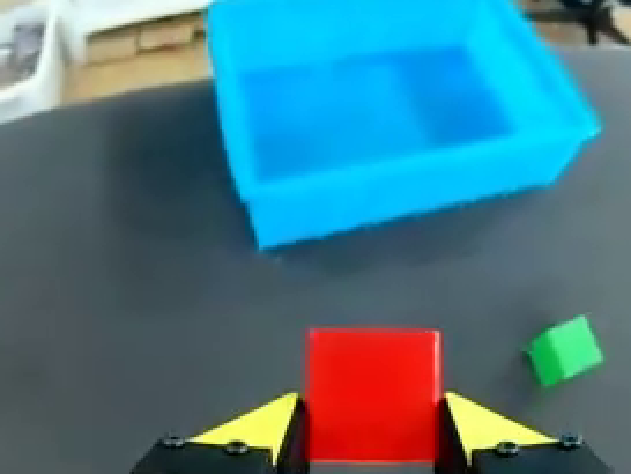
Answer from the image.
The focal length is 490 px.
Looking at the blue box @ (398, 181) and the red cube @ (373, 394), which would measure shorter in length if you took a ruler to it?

the red cube

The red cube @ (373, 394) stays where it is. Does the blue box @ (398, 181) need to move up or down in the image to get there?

down

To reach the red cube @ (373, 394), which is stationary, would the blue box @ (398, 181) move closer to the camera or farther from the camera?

closer

